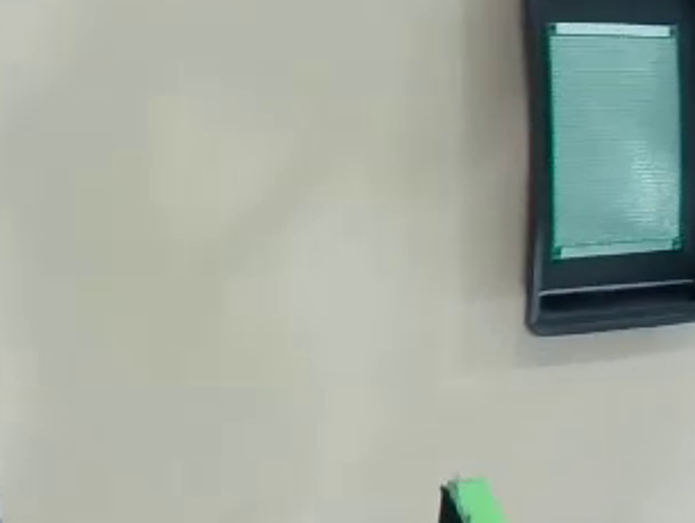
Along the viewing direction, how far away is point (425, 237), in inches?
approximately 16.0 in

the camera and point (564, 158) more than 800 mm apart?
no

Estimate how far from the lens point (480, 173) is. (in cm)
approximately 40.8 cm

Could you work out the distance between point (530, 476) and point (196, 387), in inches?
approximately 7.6 in

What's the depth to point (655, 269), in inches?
approximately 17.1 in

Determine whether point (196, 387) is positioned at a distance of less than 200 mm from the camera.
no

